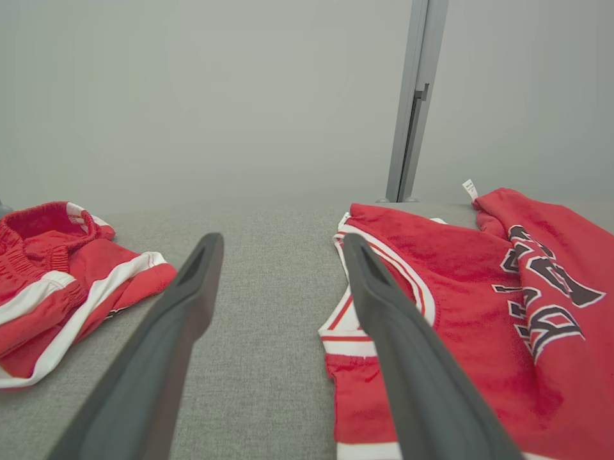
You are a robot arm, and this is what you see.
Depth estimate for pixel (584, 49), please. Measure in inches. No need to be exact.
About 24 inches.
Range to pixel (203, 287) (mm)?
Pixel (203, 287) sits about 80 millimeters away.
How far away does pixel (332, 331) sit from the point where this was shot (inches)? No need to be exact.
9 inches or so.
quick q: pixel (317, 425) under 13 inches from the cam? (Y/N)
Y
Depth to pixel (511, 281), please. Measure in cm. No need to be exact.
The camera is 29 centimeters from pixel (511, 281).
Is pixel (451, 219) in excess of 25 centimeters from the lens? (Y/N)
Y
